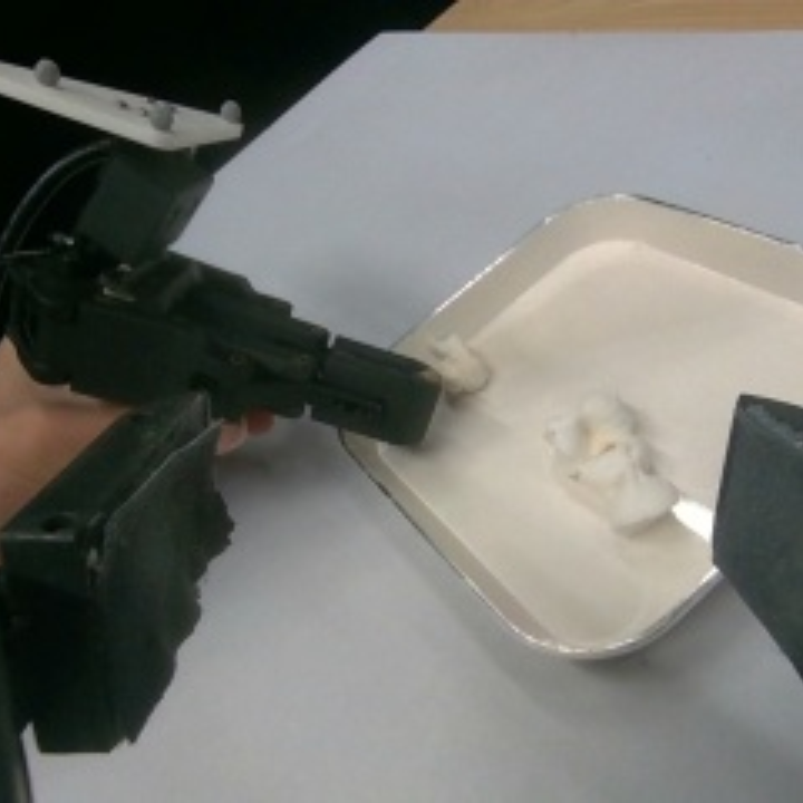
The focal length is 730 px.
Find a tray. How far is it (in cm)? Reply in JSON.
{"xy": [654, 306], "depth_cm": 26.5}
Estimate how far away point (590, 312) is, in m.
0.277
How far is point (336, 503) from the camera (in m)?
0.274
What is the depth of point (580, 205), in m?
0.292
